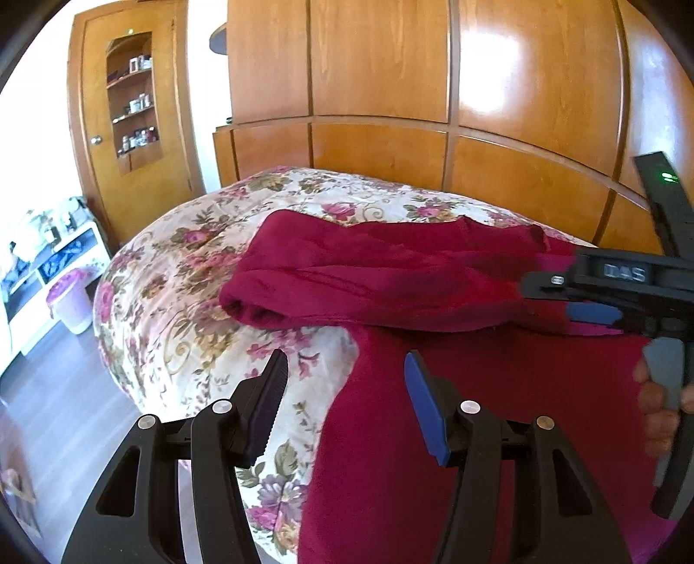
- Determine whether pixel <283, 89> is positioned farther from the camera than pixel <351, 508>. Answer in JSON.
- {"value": true}
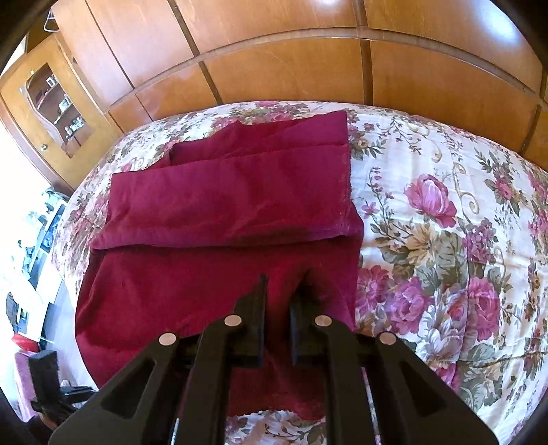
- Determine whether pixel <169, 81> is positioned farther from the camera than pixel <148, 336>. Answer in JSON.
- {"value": true}
